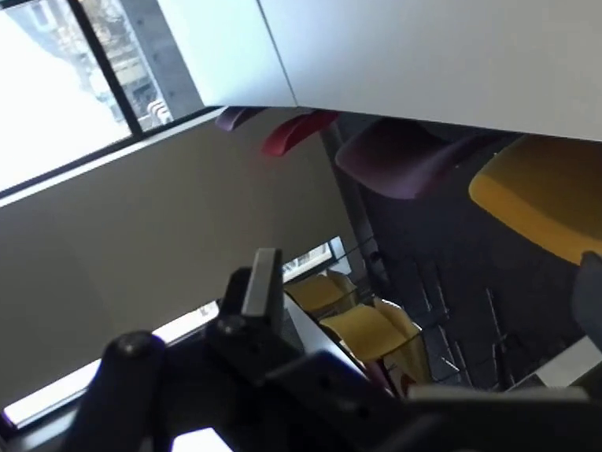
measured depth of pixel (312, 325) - 3.2 metres
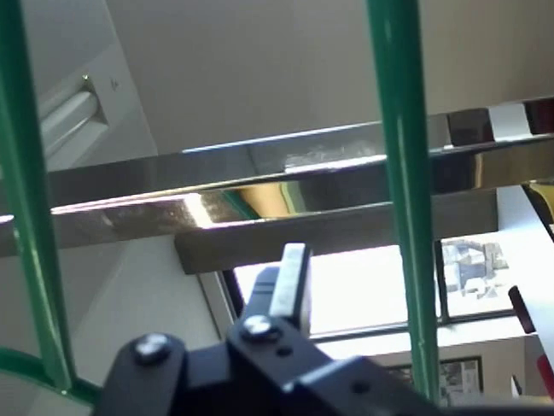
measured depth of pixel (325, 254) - 4.1 metres
